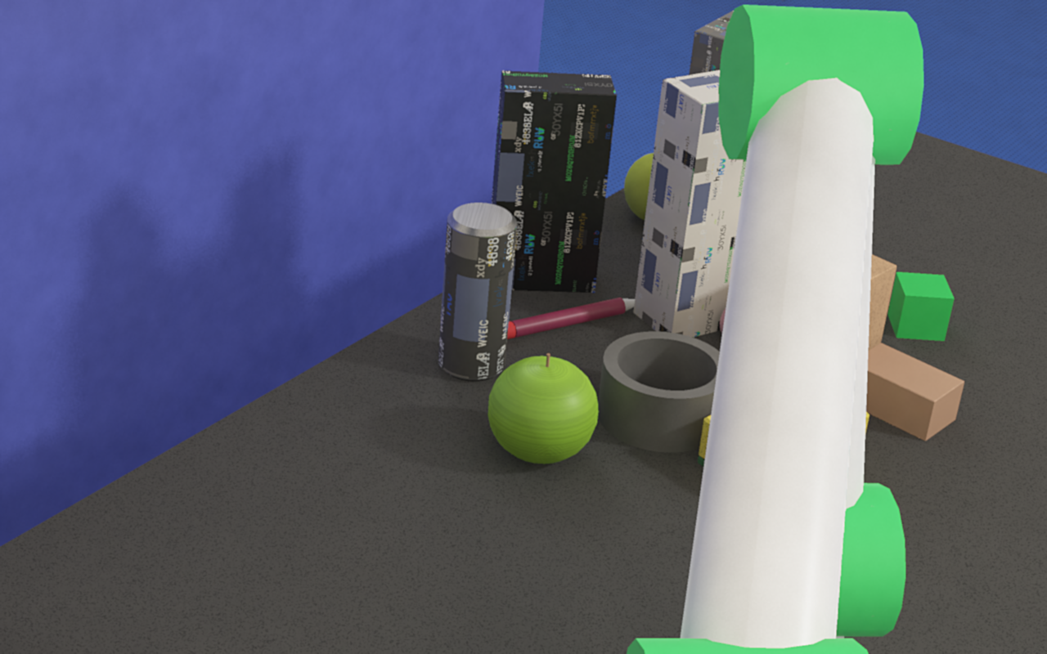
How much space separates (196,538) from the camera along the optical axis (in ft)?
3.866

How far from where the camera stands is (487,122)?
2117 mm

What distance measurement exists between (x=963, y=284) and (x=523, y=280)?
0.407 meters

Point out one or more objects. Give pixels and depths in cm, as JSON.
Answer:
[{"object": "box", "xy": [554, 174], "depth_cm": 145.7}, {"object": "block", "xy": [910, 392], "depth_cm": 134.7}]

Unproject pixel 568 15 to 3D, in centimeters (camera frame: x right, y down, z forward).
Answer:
(10.4, -71.0, 400.3)

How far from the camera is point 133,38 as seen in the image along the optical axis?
1.581m

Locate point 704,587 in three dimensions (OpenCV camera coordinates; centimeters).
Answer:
(7.3, 10.6, 71.2)

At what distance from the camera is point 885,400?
136.6 centimetres

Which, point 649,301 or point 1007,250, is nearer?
point 649,301

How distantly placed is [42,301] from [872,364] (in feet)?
2.461

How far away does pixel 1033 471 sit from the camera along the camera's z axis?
4.360 feet

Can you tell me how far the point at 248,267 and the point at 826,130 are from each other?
1.067 m

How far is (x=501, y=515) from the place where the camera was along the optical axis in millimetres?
1228

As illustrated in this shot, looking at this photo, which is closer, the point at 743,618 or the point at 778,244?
the point at 743,618

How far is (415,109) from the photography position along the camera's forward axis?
6.511 ft

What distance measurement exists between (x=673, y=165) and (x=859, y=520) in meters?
0.542

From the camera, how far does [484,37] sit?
80.62 inches
